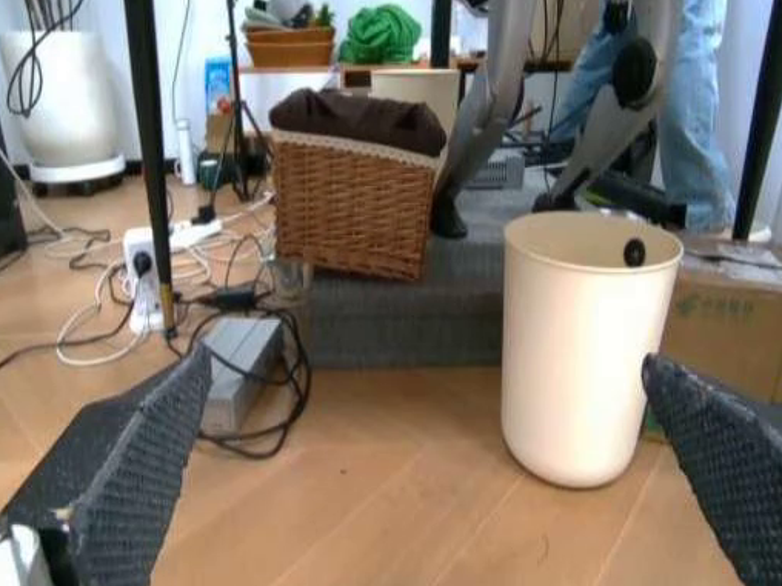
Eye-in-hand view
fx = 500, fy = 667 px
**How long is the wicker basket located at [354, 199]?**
28.9 cm

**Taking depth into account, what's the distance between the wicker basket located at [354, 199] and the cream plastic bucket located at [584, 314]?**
48.2 cm

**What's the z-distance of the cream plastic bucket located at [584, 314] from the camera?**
59.8 cm

